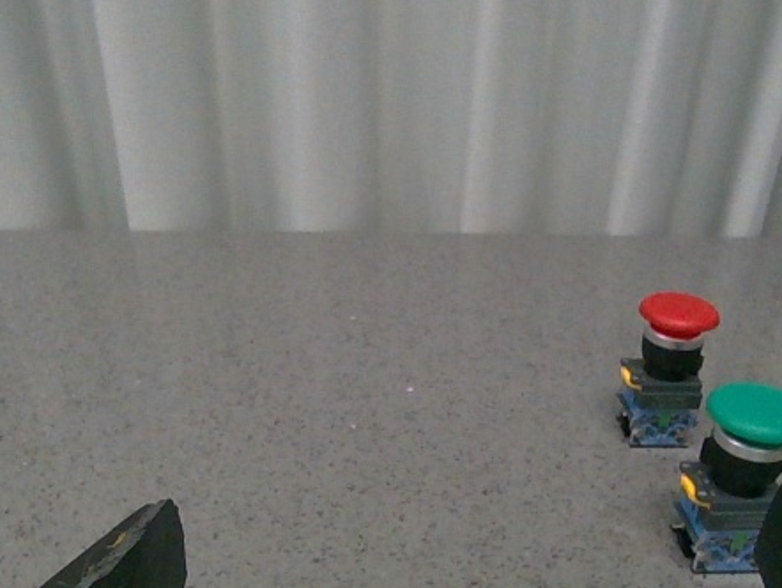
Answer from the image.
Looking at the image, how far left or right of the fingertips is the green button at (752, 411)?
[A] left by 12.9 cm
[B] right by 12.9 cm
[B]
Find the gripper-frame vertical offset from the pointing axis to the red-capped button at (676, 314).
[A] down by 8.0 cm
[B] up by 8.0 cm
[A]
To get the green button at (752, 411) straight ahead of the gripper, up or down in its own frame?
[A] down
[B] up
[A]
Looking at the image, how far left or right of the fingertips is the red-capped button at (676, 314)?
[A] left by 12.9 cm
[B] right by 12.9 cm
[B]
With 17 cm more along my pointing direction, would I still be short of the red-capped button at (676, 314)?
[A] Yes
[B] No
[A]
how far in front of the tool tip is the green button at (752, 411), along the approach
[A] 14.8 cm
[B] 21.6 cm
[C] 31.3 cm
[A]
